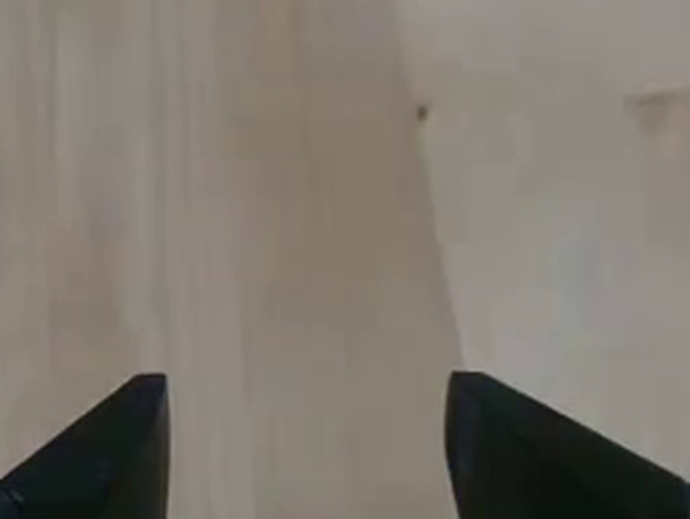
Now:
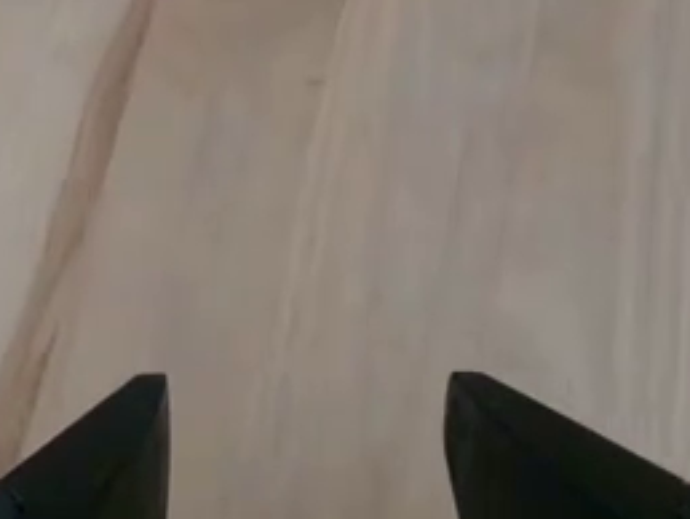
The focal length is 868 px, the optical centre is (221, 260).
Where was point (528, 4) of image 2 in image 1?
[35, 291]
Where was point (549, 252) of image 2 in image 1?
out of view
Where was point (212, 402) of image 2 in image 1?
out of view
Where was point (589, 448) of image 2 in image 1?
on the gripper
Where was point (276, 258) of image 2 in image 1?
out of view
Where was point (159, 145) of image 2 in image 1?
out of view
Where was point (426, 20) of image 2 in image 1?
out of view
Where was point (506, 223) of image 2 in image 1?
out of view
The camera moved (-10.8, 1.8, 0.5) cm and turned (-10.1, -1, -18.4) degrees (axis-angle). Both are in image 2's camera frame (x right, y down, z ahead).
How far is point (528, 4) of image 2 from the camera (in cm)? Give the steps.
Match in image 1: (35, 291)
Lens distortion: small
Corrected for the turn = (35, 291) rotated by (10.1, 1, 18.4) degrees = (72, 81)
Disparity in x = 72 - 528 = -456 px
Pixels from centre = 72 - 221 = -149 px
Depth = (focal length * move right - pixels from centre * move ahead) / disparity = (868 * (-10.8) - (-149) * 0.5) / (-456) = (-9374.4 - (-74.5)) / (-456) = -9299.9 / (-456) = 20.4 cm
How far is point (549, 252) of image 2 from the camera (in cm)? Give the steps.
Match in image 1: out of view, so can't triangulate
Depth by eye ≈ 18.7 cm
